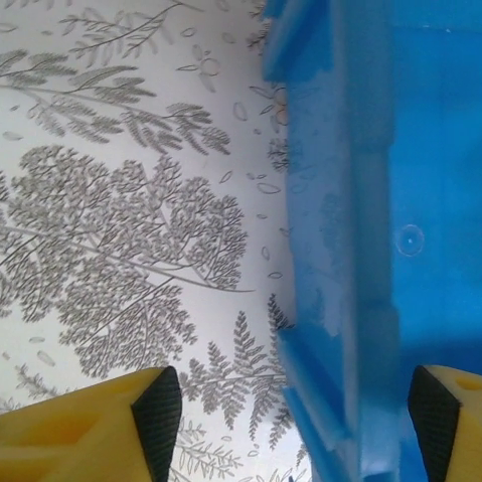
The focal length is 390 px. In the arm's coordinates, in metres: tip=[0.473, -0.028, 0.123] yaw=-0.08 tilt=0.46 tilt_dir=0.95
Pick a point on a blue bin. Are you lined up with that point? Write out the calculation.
Blue bin: pixel (448, 134)
Where the gripper would land: (242, 299)
Error right in the image ≈ 0.112 m
Error up in the image ≈ 0.084 m
Image right, in the arm's axes = (cos(yaw), sin(yaw)) = (cos(-0.08), sin(-0.08)) = (0.997, -0.080)
Image up, in the arm's axes = (-sin(yaw), cos(yaw)) = (0.080, 0.997)
Move = error right × image right + error up × image up = 0.112 × (0.997, -0.080) + 0.084 × (0.080, 0.997) = (0.118, 0.075) m
Goal = tip + move = (0.473, -0.028) + (0.118, 0.075) = (0.591, 0.047) m
Distance to move = √(0.118² + 0.075²) = 0.140 m
Lined up (within 0.02 m)? 0.140 ≥ 0.02, so no
